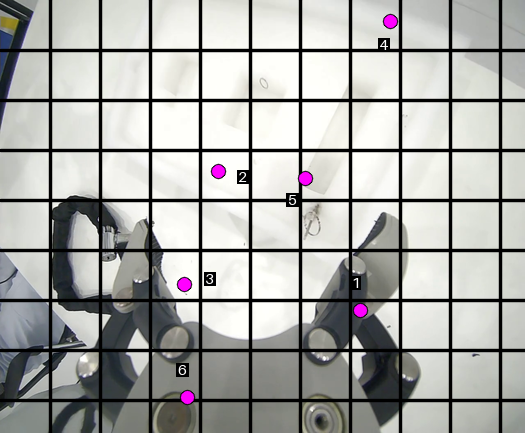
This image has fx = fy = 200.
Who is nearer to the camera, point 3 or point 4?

point 4

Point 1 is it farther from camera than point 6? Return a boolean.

true

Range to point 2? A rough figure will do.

roughly 201 mm

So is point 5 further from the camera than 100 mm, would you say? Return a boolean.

true

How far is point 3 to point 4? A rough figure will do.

roughly 349 mm

